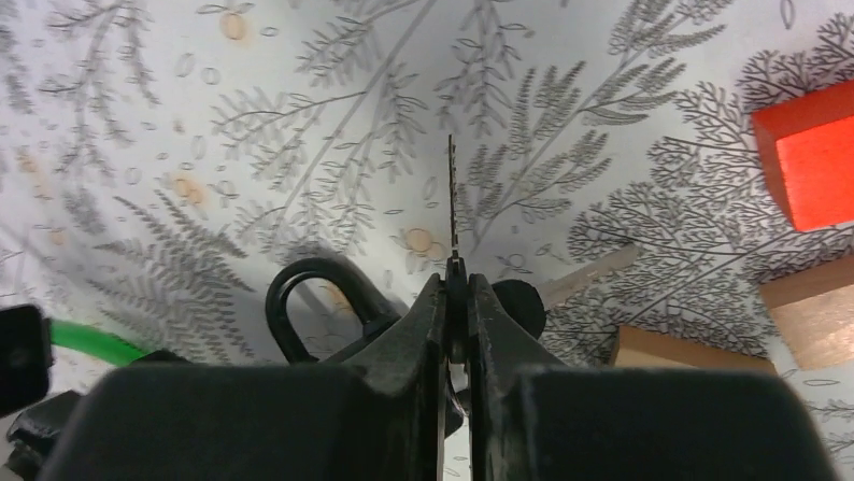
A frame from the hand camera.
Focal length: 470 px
the red block separation from fingertips (inches)	4
